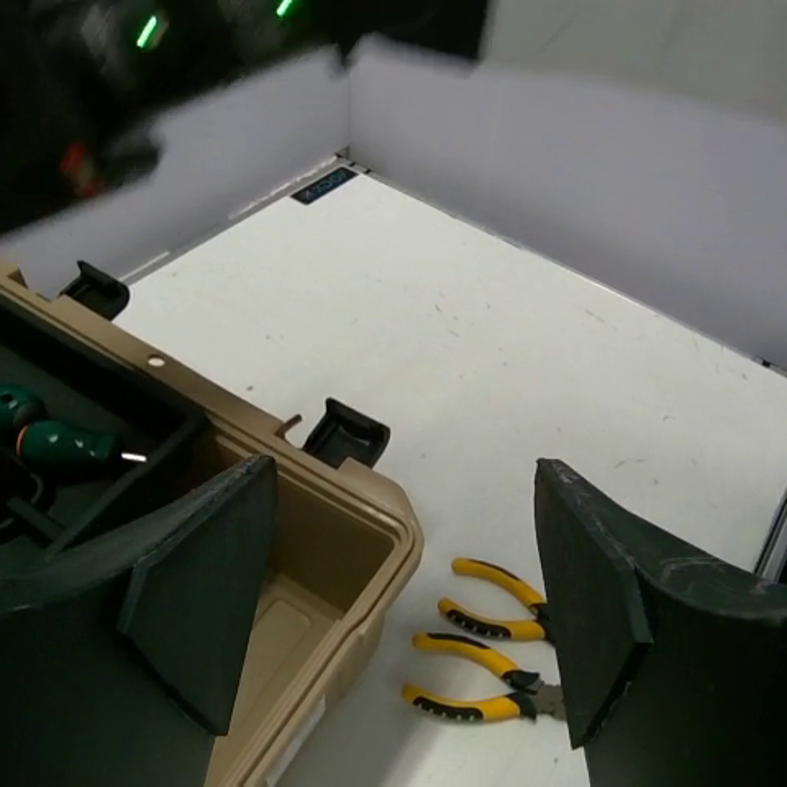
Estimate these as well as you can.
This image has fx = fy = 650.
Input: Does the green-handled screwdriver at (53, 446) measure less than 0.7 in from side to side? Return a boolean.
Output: false
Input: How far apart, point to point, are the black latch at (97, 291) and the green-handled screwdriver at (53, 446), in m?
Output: 0.170 m
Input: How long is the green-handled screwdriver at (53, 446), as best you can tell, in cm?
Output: 6.3 cm
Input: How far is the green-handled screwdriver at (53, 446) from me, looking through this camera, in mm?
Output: 397 mm
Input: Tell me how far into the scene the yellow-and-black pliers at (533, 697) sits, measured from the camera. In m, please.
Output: 0.465 m
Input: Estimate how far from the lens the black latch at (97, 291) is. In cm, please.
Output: 51.6 cm
